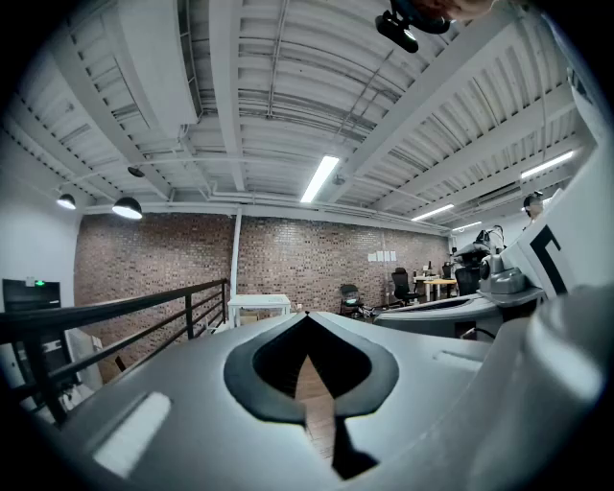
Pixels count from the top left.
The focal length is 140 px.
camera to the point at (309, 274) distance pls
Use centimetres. Approximately 326.0 cm.
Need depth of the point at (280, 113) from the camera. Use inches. The depth is 55.6 in.
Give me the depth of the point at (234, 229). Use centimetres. It's roughly 295.9 cm from the lens.
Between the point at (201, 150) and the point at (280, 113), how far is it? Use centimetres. Around 140.3 cm.
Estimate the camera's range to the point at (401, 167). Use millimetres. It's 2339 mm away.
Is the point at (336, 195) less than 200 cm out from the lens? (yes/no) No
